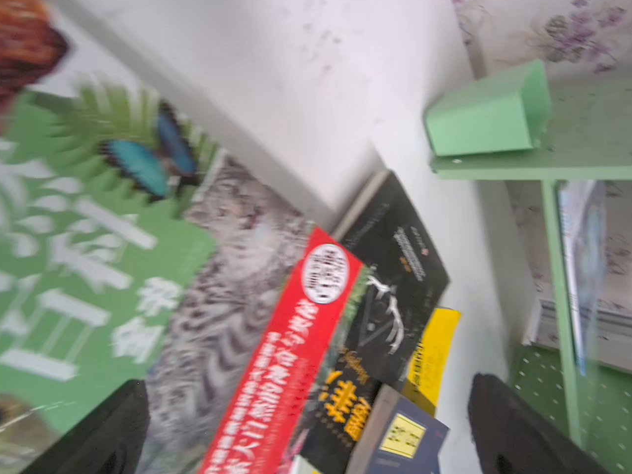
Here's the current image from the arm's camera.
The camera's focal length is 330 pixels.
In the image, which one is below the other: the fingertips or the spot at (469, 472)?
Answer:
the spot at (469, 472)
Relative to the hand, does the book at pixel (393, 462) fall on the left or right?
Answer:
right
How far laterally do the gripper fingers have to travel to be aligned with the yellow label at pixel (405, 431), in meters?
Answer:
right: 0.085 meters
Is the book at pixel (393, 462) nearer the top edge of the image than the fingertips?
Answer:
no
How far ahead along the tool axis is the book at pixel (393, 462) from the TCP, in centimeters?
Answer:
10.8 centimeters
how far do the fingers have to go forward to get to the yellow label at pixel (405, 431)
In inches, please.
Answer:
4.8 inches
